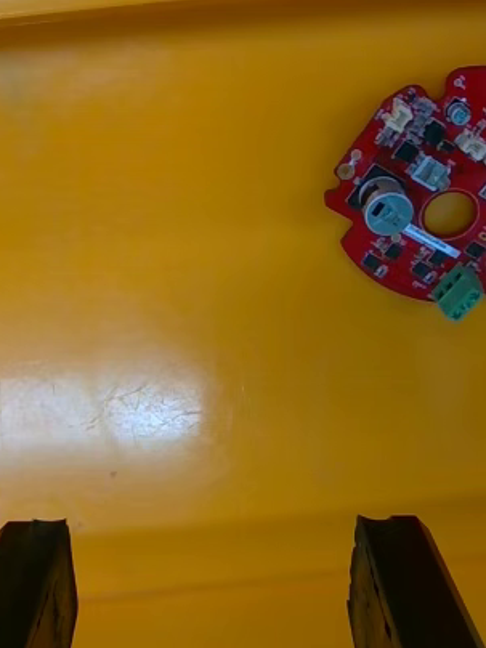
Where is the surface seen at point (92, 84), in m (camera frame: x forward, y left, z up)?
(0.200, 0.050, 0.080)

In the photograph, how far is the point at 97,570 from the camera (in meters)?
0.314

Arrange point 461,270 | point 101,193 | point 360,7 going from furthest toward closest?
point 461,270 → point 101,193 → point 360,7

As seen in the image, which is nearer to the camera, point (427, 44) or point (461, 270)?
point (427, 44)

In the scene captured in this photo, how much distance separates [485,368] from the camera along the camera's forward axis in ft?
0.894

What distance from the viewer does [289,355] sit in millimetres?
261

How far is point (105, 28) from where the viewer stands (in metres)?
0.191

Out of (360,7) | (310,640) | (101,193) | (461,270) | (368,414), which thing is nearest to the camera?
(360,7)

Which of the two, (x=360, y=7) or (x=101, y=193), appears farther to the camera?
(x=101, y=193)

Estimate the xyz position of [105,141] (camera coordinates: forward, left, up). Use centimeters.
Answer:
(21.0, 4.8, 6.3)

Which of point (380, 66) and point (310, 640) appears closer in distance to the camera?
point (380, 66)

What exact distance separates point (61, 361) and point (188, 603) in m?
0.142

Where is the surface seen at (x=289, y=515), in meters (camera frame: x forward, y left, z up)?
(0.307, -0.021, -0.088)

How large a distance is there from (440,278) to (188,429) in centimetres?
12.1

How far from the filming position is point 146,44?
19.5cm

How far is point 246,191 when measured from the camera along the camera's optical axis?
0.224 meters

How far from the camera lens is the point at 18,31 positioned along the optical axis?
0.620ft

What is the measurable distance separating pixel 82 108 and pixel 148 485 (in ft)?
0.552

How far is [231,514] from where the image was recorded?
11.94 inches

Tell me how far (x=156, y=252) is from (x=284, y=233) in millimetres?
48

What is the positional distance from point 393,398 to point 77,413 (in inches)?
5.26

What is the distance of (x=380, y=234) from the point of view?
213mm

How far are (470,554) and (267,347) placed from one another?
160 mm
